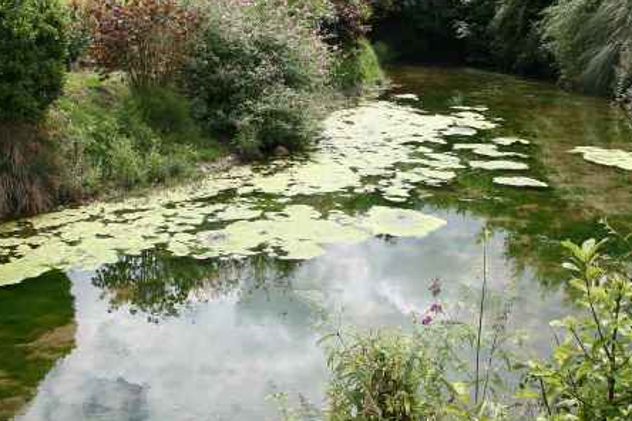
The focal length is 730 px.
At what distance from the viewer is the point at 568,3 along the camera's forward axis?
1466cm

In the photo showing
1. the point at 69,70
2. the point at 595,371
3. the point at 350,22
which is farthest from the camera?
the point at 350,22

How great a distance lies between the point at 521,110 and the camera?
12.9m

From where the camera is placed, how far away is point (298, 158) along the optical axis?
874cm

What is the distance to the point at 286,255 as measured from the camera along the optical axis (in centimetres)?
576

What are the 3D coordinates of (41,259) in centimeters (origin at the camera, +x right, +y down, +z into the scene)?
(-204, 36, 557)

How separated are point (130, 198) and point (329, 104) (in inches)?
219

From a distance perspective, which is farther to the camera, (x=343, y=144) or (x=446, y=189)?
(x=343, y=144)

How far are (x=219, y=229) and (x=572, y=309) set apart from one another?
2.98m

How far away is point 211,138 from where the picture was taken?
28.8 ft

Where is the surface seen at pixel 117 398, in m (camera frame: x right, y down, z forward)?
(-1.03, 0.98, 3.89)

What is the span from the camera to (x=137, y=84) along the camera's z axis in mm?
8570

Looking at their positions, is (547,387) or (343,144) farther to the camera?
(343,144)

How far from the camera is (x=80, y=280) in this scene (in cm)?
535

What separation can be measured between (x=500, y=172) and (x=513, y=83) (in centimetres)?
939

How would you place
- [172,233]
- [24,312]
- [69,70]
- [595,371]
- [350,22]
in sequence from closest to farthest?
[595,371] → [24,312] → [172,233] → [69,70] → [350,22]

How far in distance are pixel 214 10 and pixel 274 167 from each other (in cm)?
231

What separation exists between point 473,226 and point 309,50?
439cm

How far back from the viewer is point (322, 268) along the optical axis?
5561 mm

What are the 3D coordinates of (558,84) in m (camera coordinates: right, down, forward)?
(5.59, -2.90, 16.43)

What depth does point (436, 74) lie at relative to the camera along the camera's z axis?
1847 cm

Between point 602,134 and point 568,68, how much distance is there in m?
5.06

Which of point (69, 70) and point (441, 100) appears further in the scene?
point (441, 100)
